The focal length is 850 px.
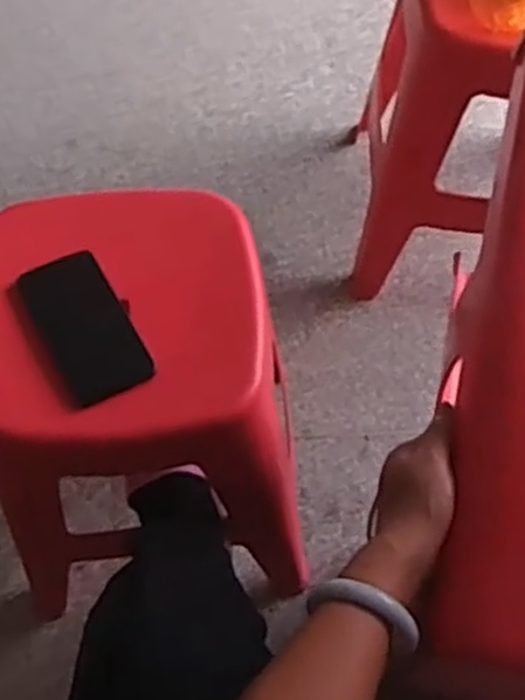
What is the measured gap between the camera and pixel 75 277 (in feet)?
2.804

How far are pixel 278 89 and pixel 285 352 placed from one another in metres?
0.535

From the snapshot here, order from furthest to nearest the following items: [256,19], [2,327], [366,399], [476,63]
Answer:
[256,19] > [366,399] > [476,63] > [2,327]

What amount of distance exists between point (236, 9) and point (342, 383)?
2.680 ft

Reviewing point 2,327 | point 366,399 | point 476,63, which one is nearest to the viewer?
point 2,327

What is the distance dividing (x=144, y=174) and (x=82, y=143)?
12.6cm

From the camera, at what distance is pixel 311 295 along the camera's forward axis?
1391 millimetres

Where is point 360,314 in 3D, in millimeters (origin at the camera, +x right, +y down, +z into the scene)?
(159, -55, 1372)

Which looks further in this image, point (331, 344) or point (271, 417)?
point (331, 344)

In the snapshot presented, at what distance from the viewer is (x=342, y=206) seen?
1471 millimetres

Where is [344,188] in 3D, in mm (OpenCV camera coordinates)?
(143, -276, 1489)

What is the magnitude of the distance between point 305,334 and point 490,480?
2.637 feet

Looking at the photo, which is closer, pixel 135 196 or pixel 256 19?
pixel 135 196

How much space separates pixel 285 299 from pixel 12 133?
22.88 inches

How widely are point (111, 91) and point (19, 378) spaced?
944 mm

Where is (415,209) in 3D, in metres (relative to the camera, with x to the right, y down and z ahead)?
(0.215, -0.194, 1.201)

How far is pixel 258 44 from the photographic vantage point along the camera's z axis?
164.4cm

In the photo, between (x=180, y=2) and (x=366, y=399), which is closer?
(x=366, y=399)

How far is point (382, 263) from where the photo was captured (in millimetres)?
1297

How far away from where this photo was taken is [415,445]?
0.607 metres

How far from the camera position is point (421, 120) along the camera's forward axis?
1.118 meters

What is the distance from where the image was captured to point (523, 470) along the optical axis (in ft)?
1.840

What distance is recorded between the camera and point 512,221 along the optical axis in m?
0.616
